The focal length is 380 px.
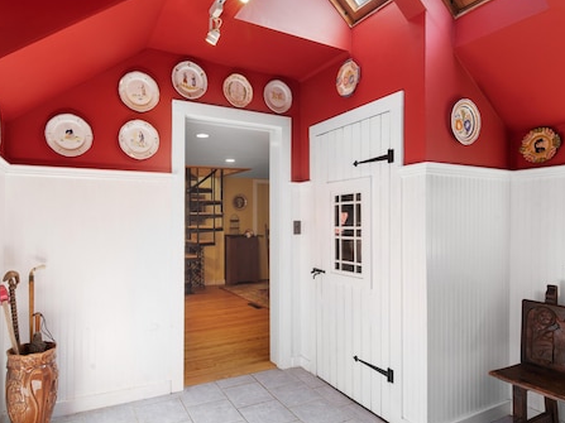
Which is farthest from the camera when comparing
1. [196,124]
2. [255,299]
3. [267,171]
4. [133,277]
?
[267,171]

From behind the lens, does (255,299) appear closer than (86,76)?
No

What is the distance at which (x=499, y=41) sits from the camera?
87.5 inches

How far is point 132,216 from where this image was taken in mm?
2681

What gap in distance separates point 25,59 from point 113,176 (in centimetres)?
95

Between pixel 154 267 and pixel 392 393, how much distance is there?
1845 mm

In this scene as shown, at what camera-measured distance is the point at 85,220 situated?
8.31 ft

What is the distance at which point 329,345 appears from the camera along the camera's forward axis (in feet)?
9.93

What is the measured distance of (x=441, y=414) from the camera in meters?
2.28

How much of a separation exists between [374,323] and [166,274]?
5.07ft

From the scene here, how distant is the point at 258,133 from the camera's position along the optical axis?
366cm

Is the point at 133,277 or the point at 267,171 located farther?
the point at 267,171

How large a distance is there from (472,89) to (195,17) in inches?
71.4

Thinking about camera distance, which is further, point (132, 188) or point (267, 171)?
point (267, 171)

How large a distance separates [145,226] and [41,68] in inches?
46.8

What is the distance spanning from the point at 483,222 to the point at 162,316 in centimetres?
234

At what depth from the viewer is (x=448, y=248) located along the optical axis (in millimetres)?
2339

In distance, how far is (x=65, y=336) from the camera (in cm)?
247

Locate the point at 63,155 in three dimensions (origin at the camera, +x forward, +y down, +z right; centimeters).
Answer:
(249, -37, -148)

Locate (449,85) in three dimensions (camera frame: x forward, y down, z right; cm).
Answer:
(236, -77, 102)

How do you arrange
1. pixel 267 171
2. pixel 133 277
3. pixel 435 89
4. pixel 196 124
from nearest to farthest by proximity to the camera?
pixel 435 89, pixel 133 277, pixel 196 124, pixel 267 171

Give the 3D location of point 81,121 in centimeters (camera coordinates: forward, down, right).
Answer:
(252, -61, -137)

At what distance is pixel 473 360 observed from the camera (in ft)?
8.11
